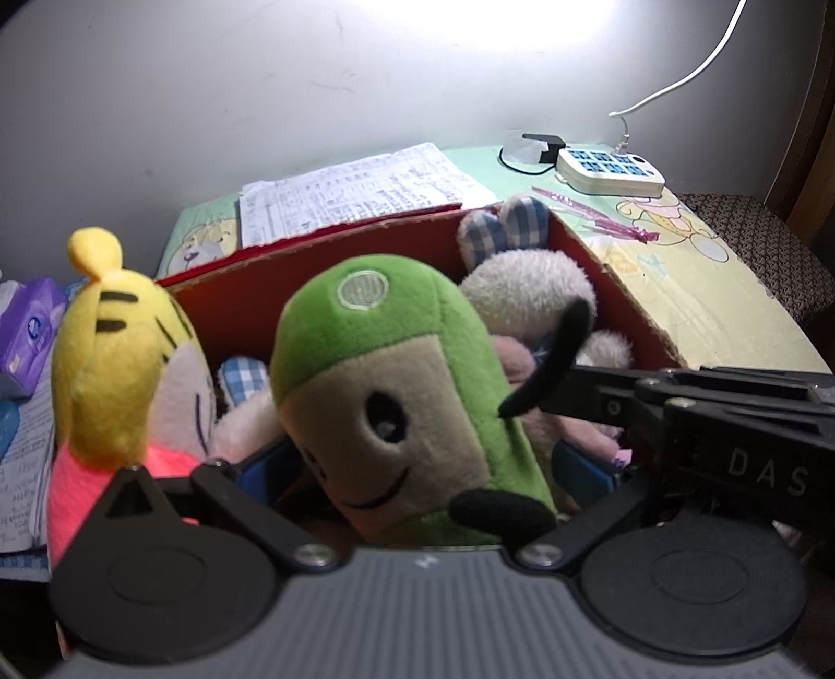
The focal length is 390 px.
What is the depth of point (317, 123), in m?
0.461
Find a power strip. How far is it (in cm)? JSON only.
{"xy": [595, 173], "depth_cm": 47.6}
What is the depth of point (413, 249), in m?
0.221
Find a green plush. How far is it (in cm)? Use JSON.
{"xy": [390, 383], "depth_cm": 9.9}
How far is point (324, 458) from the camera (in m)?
0.105
